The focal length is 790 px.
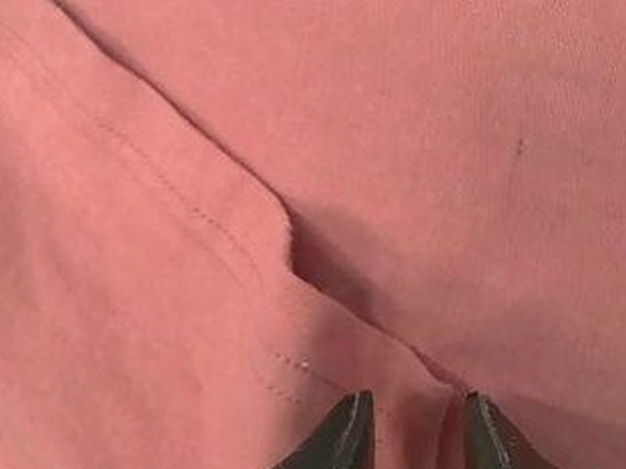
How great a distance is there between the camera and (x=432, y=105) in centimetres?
15.1

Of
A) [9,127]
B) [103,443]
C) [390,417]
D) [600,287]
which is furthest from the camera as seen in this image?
[9,127]

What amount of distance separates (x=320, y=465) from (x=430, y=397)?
5.6 centimetres

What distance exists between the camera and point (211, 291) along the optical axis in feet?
0.59

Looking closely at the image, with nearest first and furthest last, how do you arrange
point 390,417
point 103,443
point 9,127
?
1. point 390,417
2. point 103,443
3. point 9,127

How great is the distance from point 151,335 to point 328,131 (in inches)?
2.62

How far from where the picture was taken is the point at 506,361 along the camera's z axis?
14.8 cm

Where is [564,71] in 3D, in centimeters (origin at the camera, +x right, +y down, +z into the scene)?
(4.4, -2.9, 13.8)

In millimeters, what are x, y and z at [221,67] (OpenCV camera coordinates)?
(-19, -35, 175)

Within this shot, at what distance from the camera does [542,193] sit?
14.1cm

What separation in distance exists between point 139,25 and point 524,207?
9.6 centimetres

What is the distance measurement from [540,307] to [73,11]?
0.416 feet

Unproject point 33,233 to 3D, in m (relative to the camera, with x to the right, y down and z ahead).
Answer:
(-0.067, 0.000, 0.203)

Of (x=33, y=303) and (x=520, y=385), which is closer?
(x=520, y=385)

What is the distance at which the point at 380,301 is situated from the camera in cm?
16.1

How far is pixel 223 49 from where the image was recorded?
17.4 centimetres

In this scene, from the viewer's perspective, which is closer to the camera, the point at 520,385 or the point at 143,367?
the point at 520,385

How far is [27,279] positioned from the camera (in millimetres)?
197

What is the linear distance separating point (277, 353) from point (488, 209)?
0.163 ft

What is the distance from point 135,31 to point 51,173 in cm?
4.2

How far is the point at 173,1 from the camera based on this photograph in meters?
0.18

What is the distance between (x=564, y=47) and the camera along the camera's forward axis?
0.450 feet

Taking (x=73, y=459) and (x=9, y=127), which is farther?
(x=9, y=127)
